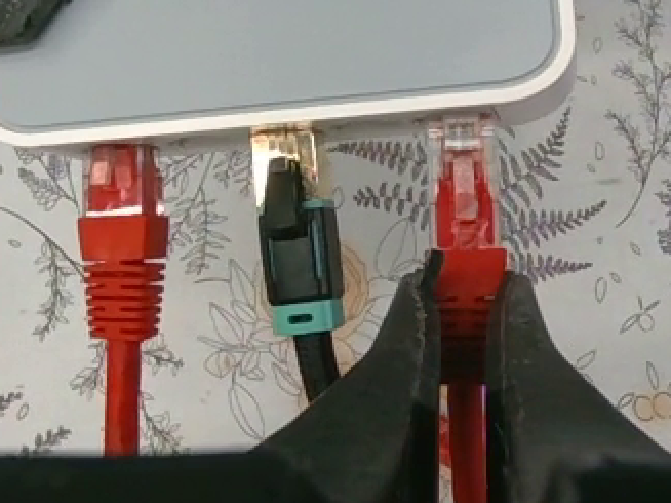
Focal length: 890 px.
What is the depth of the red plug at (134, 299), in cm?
14.4
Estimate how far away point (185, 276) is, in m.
0.312
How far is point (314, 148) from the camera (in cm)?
14.7
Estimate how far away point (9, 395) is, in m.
0.284
